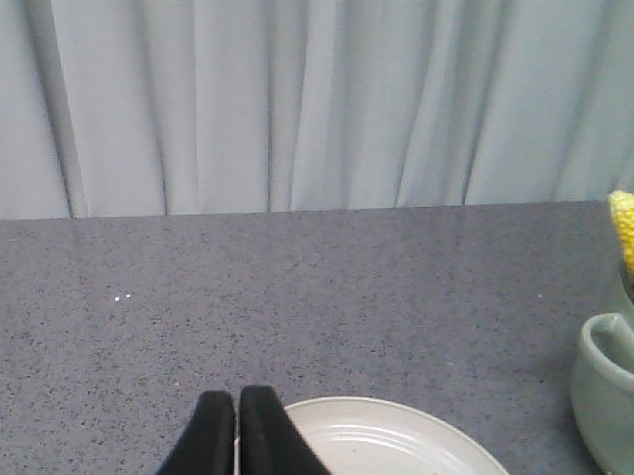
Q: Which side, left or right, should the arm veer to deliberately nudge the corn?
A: Right
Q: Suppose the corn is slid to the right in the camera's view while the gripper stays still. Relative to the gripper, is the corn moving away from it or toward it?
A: Away from it
